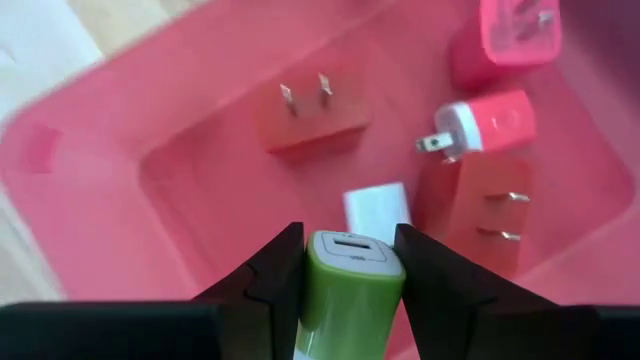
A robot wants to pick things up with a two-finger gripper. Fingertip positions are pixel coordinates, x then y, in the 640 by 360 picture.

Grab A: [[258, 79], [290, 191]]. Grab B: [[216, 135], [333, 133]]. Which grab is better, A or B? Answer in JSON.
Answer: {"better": "A", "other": "finger_hits_object"}

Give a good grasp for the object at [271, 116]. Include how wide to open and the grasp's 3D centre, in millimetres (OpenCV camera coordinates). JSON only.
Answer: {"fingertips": [[301, 72], [325, 177]], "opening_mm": 49, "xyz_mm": [-3, -26, 145]}

